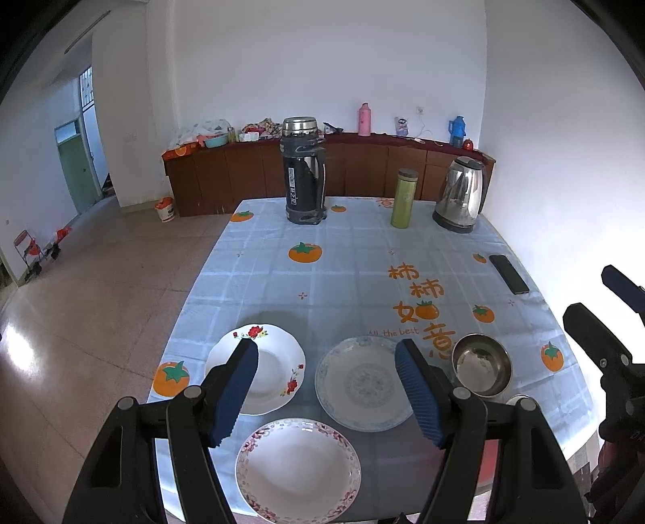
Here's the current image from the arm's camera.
Estimate depth: the point at (381,247). I need it in m.
Answer:
0.68
Tell me the distance from the viewpoint to the point at (470,147). I need it in m.
Answer:
2.09
How far is the point at (440,158) from the point at (470,147)? I need it in m.
Answer:
0.47
